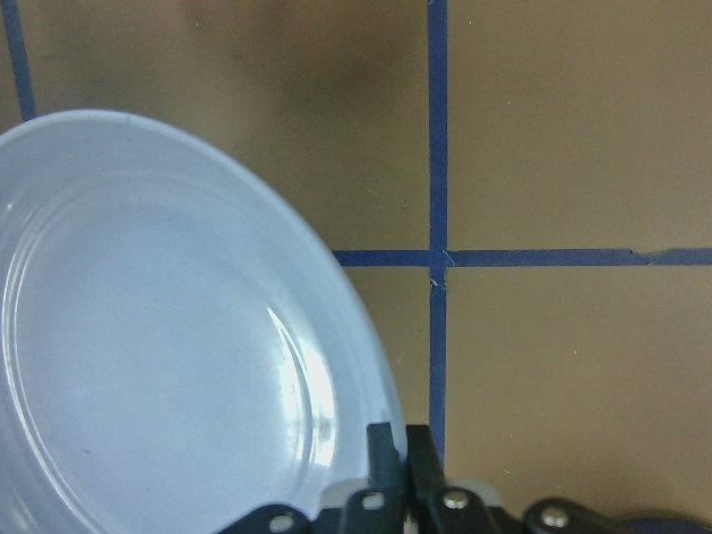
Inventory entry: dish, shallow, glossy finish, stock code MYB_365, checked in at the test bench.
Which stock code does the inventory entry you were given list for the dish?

MYB_365

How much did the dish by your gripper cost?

I can't tell that from the photo.

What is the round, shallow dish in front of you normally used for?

Serving or holding food.

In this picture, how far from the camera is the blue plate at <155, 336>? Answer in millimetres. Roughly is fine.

The blue plate at <155, 336> sits about 193 millimeters away.

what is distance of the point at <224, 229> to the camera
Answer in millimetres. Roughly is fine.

180 millimeters from the camera.

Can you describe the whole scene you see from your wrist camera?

A shiny, pale dish fills the left side of my view, with its rim close to my black gripper fingers at the bottom. It is above a brownish surface marked with strips of blue tape that cross each other.

